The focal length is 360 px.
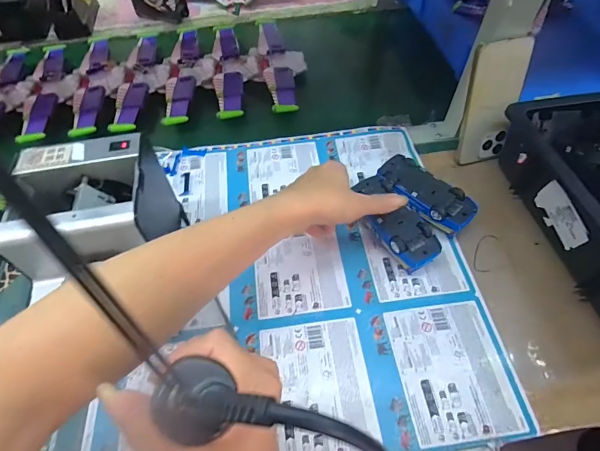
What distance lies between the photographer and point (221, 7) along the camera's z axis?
84.5 cm

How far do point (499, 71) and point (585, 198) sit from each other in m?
0.184

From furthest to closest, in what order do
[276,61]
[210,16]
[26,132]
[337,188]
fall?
1. [210,16]
2. [276,61]
3. [26,132]
4. [337,188]

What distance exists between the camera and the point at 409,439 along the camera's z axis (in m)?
0.338

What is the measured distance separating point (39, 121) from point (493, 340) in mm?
728

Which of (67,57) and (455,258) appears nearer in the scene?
(455,258)

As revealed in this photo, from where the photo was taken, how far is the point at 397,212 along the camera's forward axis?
0.443 m

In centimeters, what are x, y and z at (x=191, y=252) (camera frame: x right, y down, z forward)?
(-8.1, 2.0, 26.9)

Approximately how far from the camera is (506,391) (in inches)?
14.27

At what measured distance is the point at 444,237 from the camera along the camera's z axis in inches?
18.21

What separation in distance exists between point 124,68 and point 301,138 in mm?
379

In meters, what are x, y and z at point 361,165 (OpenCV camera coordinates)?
(0.093, -0.090, 0.547)

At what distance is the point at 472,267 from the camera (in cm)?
44.4

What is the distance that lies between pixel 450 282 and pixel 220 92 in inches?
18.72

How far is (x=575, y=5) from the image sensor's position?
0.775 m

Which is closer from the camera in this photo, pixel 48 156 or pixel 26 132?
pixel 48 156

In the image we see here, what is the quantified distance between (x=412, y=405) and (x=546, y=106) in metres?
0.403

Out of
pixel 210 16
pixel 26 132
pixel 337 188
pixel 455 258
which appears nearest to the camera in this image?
pixel 337 188

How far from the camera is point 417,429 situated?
343 mm

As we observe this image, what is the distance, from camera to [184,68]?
67.6cm

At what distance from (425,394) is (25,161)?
0.465 m

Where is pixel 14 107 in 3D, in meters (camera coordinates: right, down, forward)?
(-0.498, -0.207, 0.633)

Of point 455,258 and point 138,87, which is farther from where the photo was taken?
point 138,87
